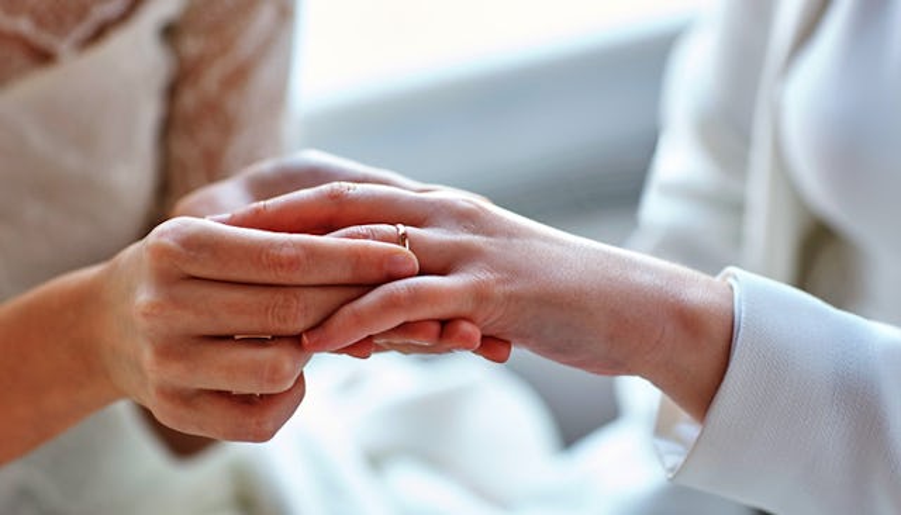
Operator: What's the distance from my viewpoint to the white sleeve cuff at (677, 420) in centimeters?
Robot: The depth is 82.9 cm.
